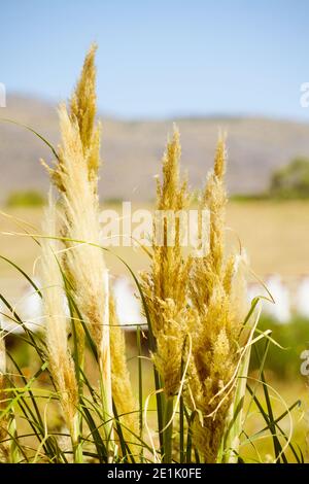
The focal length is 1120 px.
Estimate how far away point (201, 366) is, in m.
2.143
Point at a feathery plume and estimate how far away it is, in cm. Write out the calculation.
Position in the image: (215, 321)
Opposite edges: (209, 460), (221, 136)
Size in pixels = √((221 − 209)² + (460 − 136)²) = 324 px
Actual size ≈ 62.0 cm
Distance = focal length × actual size / size in pixels = 1120 × 62.0 / 324 = 214.3 cm
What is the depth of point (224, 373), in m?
2.123
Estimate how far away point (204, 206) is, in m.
2.174
